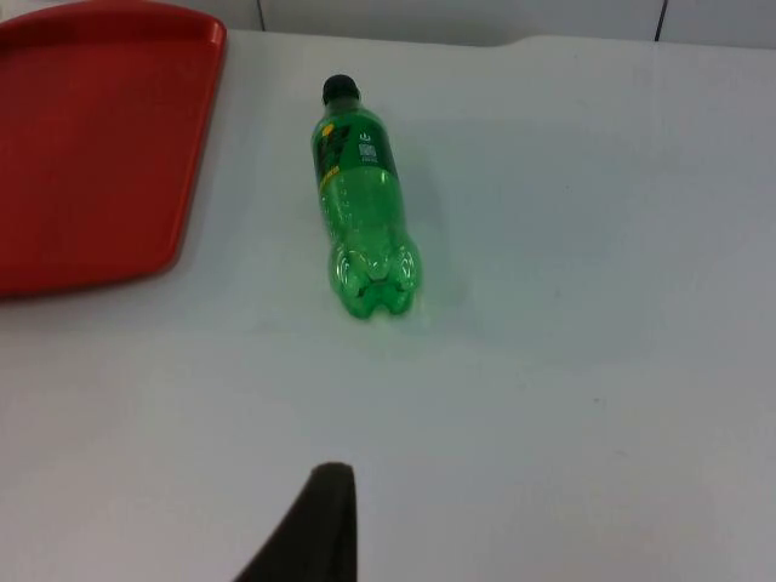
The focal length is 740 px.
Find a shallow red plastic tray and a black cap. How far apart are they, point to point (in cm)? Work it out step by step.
Shallow red plastic tray: pixel (97, 133), depth: about 64.6 cm
Black cap: pixel (341, 89), depth: about 60.6 cm
Difference in the image plane: about 21.5 cm
Depth difference = 64.6 - 60.6 = 4.0 cm
Straight-line distance = sqrt(difference in the image plane^2 + depth difference^2) = sqrt(21.5^2 + 4.0^2) = 21.9 cm
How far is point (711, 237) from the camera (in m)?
0.541
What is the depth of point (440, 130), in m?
0.638
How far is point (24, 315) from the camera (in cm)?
52.4
